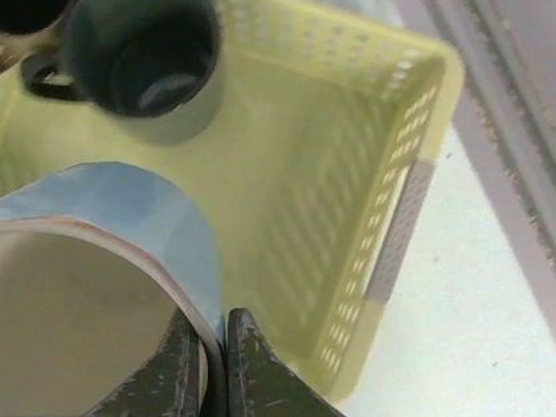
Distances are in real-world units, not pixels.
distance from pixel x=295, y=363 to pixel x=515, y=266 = 16.1cm
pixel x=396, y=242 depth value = 31.1cm
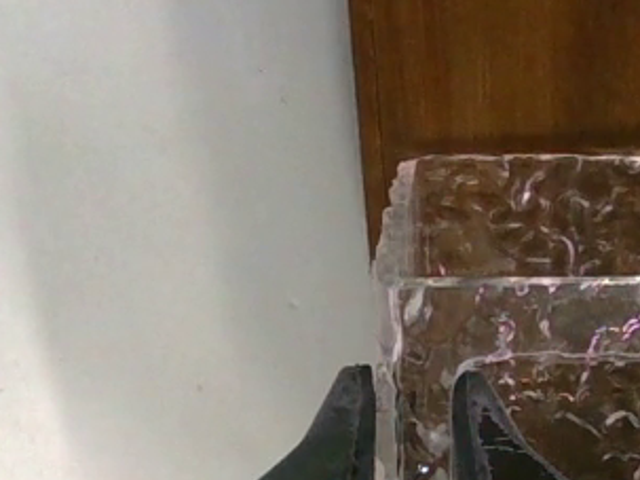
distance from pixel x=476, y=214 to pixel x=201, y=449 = 11.3cm
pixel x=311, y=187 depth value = 23.5cm
